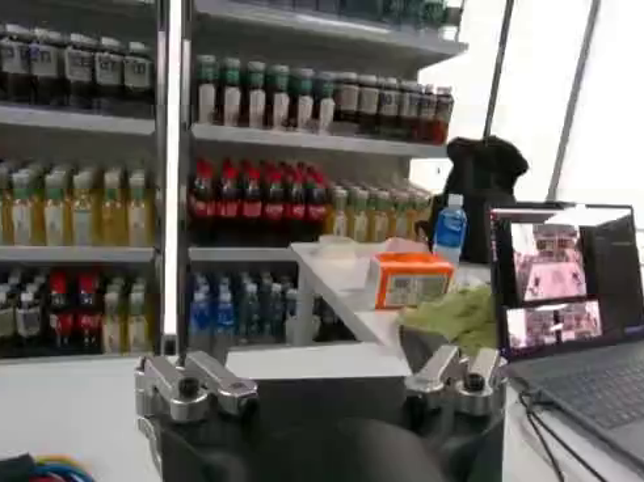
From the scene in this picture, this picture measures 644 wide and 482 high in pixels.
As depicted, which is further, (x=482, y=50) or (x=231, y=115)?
(x=482, y=50)

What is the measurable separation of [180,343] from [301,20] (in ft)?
3.365

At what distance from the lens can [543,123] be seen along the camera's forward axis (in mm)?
2341

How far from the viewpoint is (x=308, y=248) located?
1.192 metres

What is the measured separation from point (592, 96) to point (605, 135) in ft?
0.711

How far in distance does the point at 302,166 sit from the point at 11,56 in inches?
35.55

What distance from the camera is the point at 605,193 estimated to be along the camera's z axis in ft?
7.755

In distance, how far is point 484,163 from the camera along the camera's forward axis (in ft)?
4.184

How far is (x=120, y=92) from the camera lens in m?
1.190

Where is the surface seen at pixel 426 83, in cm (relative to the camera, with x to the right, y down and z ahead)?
(44.5, -67.2, 187.5)

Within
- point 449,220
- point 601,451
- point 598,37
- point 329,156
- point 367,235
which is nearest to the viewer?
point 601,451

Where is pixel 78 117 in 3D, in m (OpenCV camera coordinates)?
(-0.643, -0.326, 1.118)

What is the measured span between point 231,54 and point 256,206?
1.889 feet

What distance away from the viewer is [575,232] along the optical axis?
725 millimetres

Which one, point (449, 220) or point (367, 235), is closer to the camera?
point (449, 220)

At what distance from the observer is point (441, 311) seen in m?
0.705

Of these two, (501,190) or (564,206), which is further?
(501,190)

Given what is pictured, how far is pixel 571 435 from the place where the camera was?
1.656 feet

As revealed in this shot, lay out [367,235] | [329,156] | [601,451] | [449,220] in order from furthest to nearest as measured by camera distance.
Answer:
1. [329,156]
2. [367,235]
3. [449,220]
4. [601,451]

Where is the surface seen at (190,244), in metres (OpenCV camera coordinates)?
(-0.387, 0.010, 1.264)

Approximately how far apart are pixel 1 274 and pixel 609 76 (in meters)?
2.811

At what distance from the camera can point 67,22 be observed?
1323 millimetres

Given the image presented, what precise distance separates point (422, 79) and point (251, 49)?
76.0 centimetres
